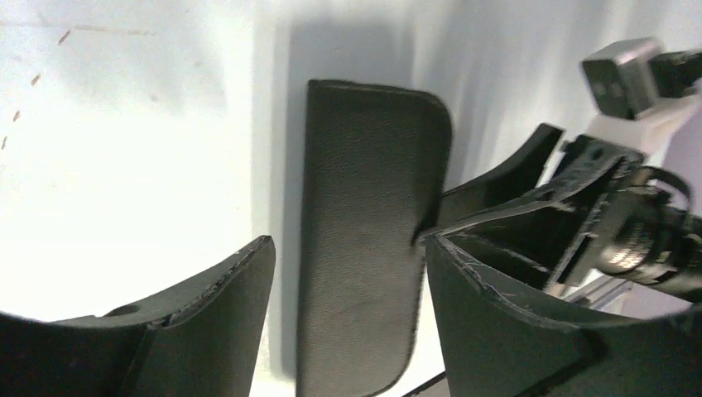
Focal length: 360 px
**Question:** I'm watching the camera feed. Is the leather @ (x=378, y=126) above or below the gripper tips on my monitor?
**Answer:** Above

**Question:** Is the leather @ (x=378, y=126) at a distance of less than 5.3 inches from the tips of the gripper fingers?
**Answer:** Yes

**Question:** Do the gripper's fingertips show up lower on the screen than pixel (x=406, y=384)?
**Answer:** No

